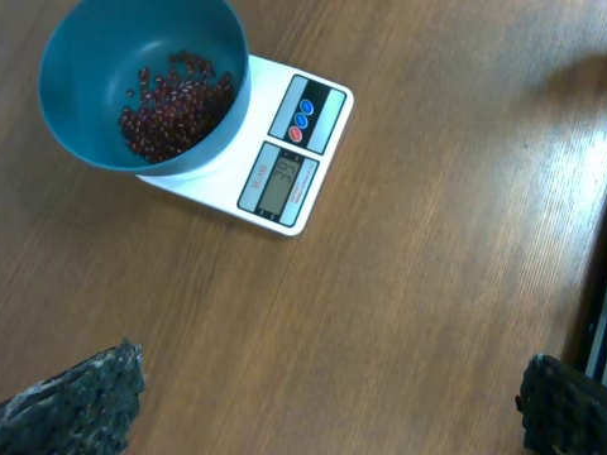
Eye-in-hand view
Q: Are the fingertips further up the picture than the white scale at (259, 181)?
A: no
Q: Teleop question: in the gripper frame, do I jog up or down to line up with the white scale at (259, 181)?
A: down
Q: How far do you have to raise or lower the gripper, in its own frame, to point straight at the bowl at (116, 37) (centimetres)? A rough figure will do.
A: up by 7 centimeters
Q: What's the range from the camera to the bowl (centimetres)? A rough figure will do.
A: 36 centimeters
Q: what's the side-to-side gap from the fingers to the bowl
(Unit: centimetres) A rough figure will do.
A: left by 20 centimeters
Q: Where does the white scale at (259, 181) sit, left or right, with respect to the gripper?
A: left
